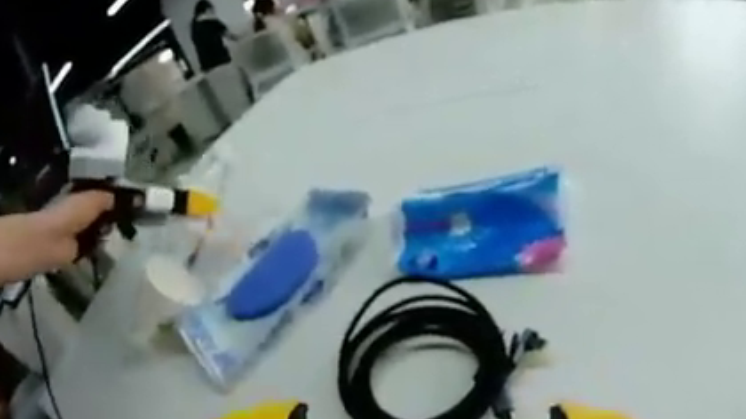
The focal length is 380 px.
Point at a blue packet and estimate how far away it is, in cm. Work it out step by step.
Position in the image: (494, 228)
Edges: (402, 233), (560, 217)
Size in pixels = sqrt((560 - 402)^2 + (233 - 217)^2) = 159 px
True size: about 12.4 cm
Depth = focal length * true size / size in pixels = 380 * 12.4 / 159 = 29.6 cm
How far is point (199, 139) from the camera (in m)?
3.71
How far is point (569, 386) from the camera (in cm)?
18.6
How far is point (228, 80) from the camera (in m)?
2.97
